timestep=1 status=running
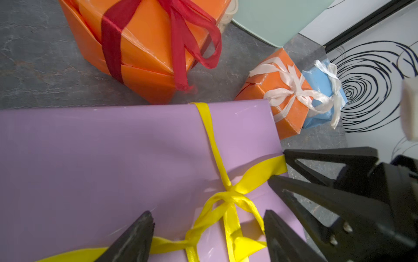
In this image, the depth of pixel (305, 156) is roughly 16.7 centimeters.
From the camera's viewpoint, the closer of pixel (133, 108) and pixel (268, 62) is pixel (133, 108).
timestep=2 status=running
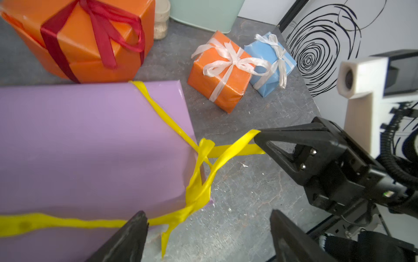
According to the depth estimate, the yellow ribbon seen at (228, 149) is 18.6 centimeters from the camera.
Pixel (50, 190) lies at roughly 13.1 centimeters from the camera.
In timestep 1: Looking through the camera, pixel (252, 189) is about 14.1 centimeters away.
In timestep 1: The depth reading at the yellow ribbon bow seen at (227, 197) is 12.0 centimeters.
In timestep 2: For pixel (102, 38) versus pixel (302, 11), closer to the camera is pixel (102, 38).
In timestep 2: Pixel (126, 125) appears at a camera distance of 17.0 centimeters.
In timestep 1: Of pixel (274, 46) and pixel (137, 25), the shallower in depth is pixel (137, 25).
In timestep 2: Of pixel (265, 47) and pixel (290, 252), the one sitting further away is pixel (265, 47).
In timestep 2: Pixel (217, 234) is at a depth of 29.2 centimeters.
